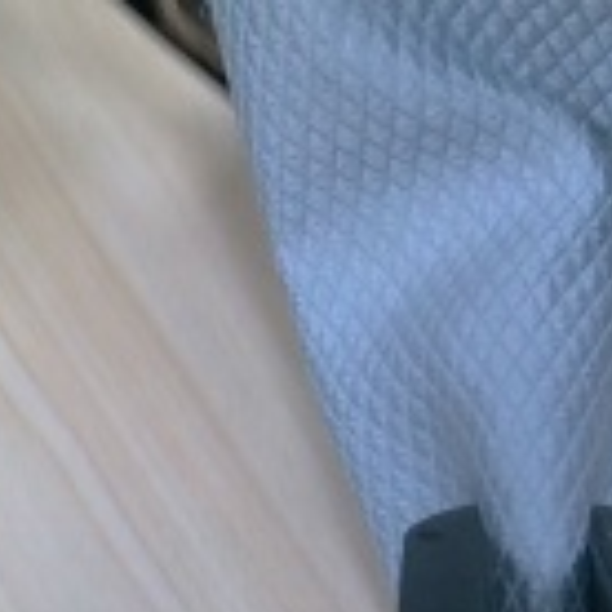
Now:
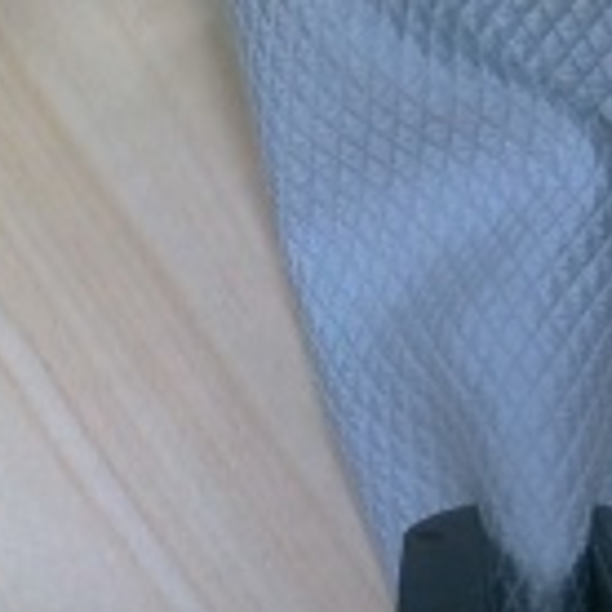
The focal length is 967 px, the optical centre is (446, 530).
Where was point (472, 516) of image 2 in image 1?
on the gripper
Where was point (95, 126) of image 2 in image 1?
[135, 256]
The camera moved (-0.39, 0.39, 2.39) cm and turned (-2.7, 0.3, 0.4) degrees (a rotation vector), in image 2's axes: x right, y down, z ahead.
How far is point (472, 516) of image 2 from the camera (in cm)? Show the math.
Same point in image 1: it moves with the camera, so can't triangulate
Estimated depth ≈ 9.8 cm
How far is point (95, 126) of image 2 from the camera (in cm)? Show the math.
Same point in image 1: (135, 256)
Lens distortion: small
With the camera's turn undone = (135, 256) rotated by (2.7, -0.3, -0.4) degrees = (123, 208)
Shift in y = 208 − 126 = 82 px
Pixels from centre = 208 − 530 = -322 px
Depth = (focal length × move down − pixels from centre × move ahead) / shift = (967 × 0.39 − (-322) × 2.39) / 82 = (377.13 − (-769.58)) / 82 = 1146.71 / 82 = 14.0 cm
